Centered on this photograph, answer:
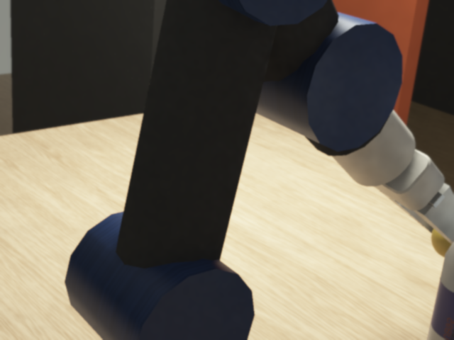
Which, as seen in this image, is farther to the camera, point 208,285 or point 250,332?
point 250,332

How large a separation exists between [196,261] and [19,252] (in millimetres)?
451

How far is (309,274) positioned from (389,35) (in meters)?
0.42

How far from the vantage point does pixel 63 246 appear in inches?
38.01

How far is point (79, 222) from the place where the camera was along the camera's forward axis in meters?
1.03

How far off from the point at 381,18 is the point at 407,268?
1420 mm

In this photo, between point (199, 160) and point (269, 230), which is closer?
point (199, 160)

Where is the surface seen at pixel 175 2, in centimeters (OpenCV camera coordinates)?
(-3.4, -11.2, 52.0)

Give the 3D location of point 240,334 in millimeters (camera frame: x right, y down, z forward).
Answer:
(11, 125, 590)

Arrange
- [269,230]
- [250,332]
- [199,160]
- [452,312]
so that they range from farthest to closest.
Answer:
[269,230]
[250,332]
[452,312]
[199,160]

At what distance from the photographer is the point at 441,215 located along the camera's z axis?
728mm

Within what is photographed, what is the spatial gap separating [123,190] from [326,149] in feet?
1.74

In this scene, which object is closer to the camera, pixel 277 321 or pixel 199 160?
pixel 199 160

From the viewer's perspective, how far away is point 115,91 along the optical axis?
1.96m

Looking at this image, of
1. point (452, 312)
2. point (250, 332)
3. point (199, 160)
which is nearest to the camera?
point (199, 160)

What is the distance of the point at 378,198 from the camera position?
1.20 meters

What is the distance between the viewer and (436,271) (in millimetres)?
989

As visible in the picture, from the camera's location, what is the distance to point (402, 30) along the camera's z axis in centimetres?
222.4

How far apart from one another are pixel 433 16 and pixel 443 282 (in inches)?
180.42

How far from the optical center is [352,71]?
597 mm

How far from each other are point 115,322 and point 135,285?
0.03 metres

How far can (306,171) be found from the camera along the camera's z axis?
4.191 ft

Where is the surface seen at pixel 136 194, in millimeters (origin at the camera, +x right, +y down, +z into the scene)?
(-65, 18, 555)
